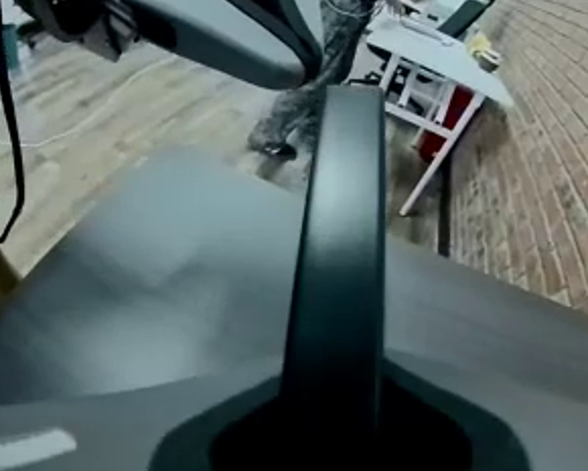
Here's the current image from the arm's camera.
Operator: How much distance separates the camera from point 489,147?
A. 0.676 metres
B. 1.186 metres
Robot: B
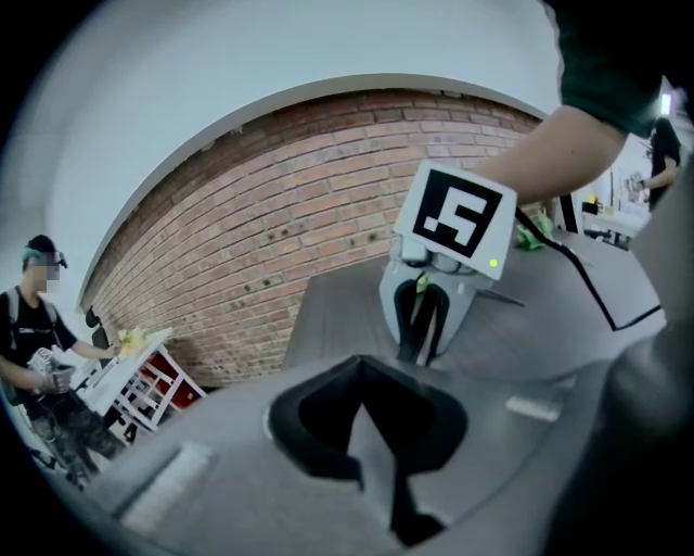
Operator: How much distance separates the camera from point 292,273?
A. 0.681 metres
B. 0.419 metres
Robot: A
